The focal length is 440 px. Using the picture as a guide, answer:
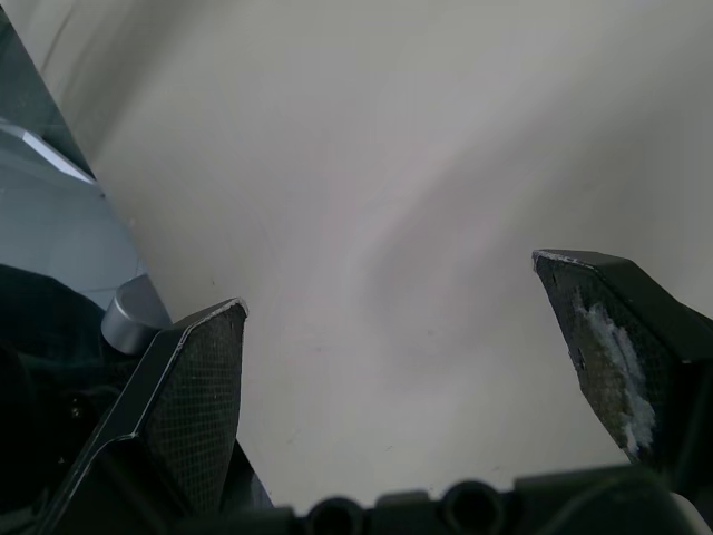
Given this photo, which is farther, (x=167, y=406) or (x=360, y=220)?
(x=360, y=220)

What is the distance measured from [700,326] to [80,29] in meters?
0.44

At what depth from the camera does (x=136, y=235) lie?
0.26 meters

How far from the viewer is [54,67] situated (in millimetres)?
348

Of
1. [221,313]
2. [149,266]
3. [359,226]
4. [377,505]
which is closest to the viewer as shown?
[377,505]

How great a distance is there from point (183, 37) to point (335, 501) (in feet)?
1.04

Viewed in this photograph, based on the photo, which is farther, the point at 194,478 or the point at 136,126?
the point at 136,126

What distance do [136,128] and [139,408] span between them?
273mm

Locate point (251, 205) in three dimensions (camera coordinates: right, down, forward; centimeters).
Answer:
(-5.0, -3.1, 22.1)

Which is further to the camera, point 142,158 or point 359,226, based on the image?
point 142,158

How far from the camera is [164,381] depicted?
0.07 meters

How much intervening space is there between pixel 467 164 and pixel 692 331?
4.58 inches

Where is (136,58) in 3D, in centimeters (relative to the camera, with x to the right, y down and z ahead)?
(-15.2, -14.8, 30.9)

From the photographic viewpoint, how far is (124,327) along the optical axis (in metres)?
0.37

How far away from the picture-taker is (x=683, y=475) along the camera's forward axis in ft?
0.20

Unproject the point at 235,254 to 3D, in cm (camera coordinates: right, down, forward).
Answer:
(-5.6, -0.6, 21.6)

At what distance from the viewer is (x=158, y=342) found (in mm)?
75

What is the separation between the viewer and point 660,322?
0.208 ft

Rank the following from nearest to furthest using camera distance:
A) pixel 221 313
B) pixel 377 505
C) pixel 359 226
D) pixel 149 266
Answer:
pixel 377 505, pixel 221 313, pixel 359 226, pixel 149 266

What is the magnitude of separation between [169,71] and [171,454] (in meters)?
0.29

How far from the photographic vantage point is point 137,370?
2.75 inches

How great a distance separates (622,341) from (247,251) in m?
0.17

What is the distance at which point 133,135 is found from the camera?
0.29m
